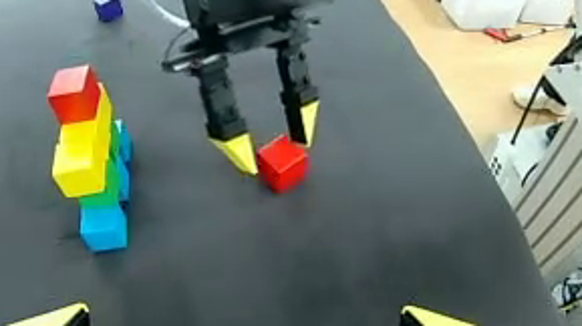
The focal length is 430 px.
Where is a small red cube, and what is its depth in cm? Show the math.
Pixel: (284, 159)
Opposite edges: (265, 145), (300, 180)
Size in the image = sqrt((300 - 265)^2 + (180 - 145)^2) = 49 px
Physical size ≈ 4.3 cm
Distance = focal length * physical size / size in the image = 430 * 4.3 / 49 = 37.7 cm
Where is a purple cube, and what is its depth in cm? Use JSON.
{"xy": [109, 9], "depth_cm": 55.7}
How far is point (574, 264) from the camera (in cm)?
59.0
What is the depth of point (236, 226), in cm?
34.4
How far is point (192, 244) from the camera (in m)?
0.336
